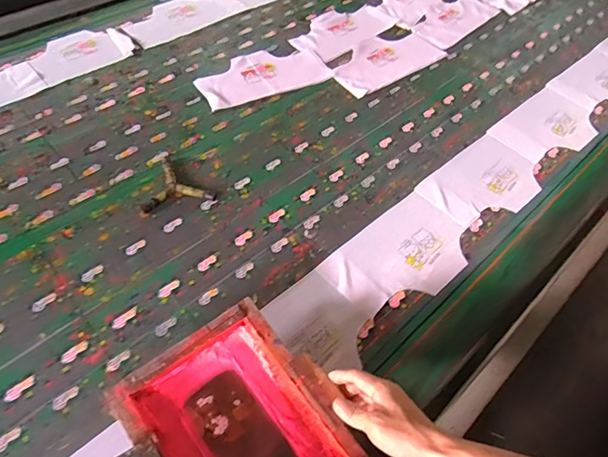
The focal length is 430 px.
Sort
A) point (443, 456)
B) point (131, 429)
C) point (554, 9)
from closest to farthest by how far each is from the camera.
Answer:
point (443, 456)
point (131, 429)
point (554, 9)

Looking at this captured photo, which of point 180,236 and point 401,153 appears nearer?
point 180,236

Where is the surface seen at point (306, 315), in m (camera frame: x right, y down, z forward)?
(0.004, 0.135, 0.659)

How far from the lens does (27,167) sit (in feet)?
2.646

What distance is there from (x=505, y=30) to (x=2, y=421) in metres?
1.385

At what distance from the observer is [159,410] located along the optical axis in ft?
1.702

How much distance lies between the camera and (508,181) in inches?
33.25

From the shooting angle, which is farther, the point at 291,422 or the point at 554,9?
the point at 554,9

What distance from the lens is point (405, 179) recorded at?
84.1cm

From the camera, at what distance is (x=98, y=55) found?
101.8 cm

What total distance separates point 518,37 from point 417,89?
1.301ft

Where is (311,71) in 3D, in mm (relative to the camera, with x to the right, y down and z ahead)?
(17, -375, 1023)

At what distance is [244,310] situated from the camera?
0.575 metres

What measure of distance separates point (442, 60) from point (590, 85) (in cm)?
37.7

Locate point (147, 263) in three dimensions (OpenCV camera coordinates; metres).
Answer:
(-0.255, 0.057, 0.697)

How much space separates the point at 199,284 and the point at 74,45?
747 mm

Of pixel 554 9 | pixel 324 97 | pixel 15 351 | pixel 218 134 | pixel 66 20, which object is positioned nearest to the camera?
pixel 15 351

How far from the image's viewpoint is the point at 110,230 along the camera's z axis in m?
0.731

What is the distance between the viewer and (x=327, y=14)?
1167mm

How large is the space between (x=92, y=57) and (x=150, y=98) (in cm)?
21.3

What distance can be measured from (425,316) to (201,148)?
534 millimetres

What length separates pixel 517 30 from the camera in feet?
3.864

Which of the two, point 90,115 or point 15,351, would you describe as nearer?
point 15,351
